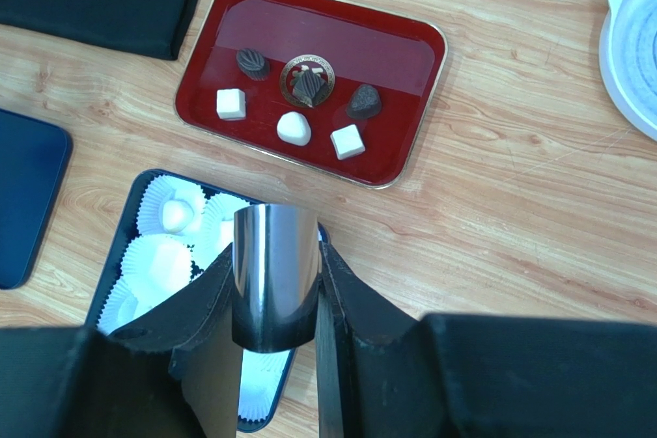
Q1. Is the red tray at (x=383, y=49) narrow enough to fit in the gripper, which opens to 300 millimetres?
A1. Yes.

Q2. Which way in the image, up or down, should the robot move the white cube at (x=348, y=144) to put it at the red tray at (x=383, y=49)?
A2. Up.

